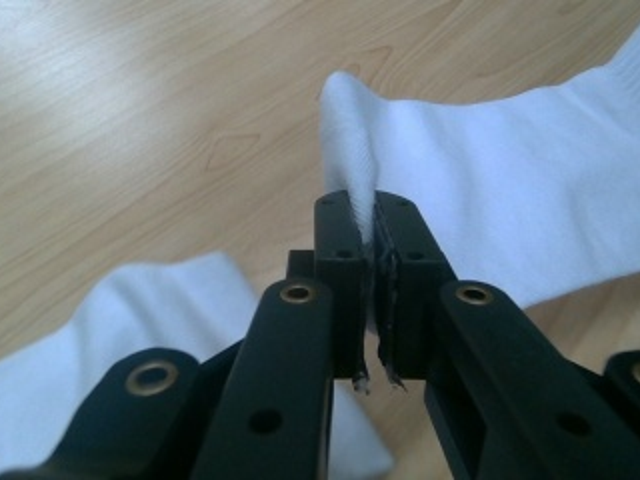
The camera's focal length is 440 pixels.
Prompt: How much distance lies between the spot at (481, 91) and the spot at (209, 377), point to point?
[1] 40.5 centimeters
[2] 21.9 centimeters
Response: 2

Prompt: If I drew a straight line from the spot at (299, 279) to the spot at (477, 373), how long would it be?
[1] 3.6 centimeters
[2] 5.6 centimeters
Response: 1

Prompt: Judging by depth only, is the spot at (479, 47) nearer to the viewer than the spot at (477, 373)?
[1] No
[2] Yes
Response: 1

Prompt: Estimate how far from the lens the spot at (373, 443) is.
[1] 6.7 centimeters
[2] 13.5 centimeters
Response: 2

Prompt: I want to know how far the spot at (383, 449) is from the camera.
[1] 20.3 centimeters
[2] 9.2 centimeters
[3] 13.7 centimeters
Response: 3

Prompt: farther from camera: the spot at (299, 279) than the spot at (481, 91)?
[1] No
[2] Yes
Response: 1

Prompt: What's the 3D distance the spot at (373, 443) to the spot at (479, 47)?
[1] 44.3 centimeters
[2] 172.8 centimeters
[3] 22.4 centimeters
[4] 87.5 centimeters
Response: 3

